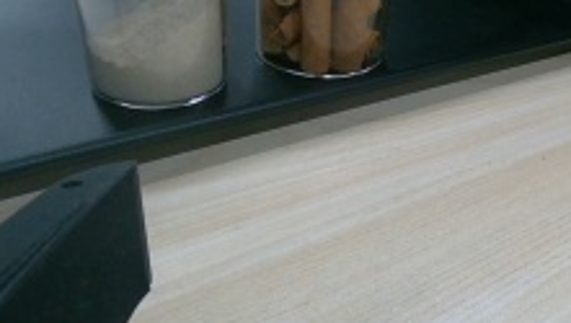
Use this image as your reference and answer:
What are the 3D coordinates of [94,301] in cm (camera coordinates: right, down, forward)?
(-2.6, 1.9, 8.1)

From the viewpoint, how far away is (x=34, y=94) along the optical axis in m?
0.268

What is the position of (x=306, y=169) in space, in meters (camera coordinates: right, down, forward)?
(0.009, 0.003, 0.241)

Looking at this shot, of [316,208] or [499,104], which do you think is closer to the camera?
[316,208]

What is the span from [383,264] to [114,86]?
140mm

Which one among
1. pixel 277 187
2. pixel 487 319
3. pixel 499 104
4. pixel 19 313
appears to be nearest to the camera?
pixel 19 313

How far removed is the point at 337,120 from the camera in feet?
0.906

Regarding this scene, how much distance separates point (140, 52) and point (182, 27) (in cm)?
2.0

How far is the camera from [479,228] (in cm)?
21.1

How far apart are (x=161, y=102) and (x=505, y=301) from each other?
164 mm

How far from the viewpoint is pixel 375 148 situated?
0.255m

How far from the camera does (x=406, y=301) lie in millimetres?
182

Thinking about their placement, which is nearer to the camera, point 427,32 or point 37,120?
point 37,120

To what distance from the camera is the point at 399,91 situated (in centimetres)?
29.6

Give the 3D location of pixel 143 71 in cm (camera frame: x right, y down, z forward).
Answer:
(-5.9, -3.8, 24.5)

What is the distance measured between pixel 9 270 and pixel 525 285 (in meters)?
0.168

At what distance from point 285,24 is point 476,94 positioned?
0.113 m

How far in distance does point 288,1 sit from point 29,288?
230 millimetres

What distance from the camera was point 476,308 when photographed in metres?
0.179

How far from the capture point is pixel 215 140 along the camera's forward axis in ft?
0.833

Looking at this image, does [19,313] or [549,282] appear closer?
[19,313]

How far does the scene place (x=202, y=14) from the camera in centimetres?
24.1

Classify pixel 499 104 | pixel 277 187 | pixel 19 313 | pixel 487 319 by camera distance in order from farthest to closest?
pixel 499 104
pixel 277 187
pixel 487 319
pixel 19 313
